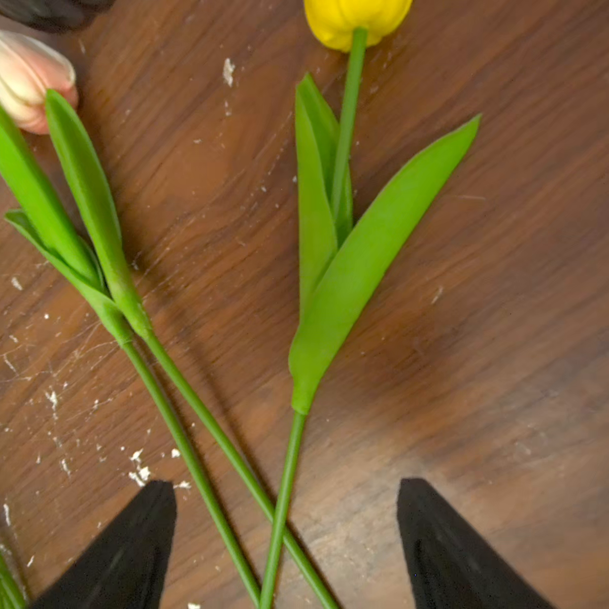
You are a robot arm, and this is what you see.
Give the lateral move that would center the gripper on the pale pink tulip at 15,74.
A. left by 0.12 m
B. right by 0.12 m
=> A
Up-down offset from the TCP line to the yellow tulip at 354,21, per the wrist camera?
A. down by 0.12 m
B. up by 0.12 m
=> B
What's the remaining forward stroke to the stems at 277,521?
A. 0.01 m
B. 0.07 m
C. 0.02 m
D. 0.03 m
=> D
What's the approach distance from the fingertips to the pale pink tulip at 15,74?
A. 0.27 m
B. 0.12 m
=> B
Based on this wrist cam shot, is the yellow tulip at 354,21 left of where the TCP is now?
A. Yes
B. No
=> B
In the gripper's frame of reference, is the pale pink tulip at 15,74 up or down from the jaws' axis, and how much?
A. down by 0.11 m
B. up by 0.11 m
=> B
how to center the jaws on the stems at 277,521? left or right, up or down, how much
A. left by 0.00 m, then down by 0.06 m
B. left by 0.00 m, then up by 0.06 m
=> A
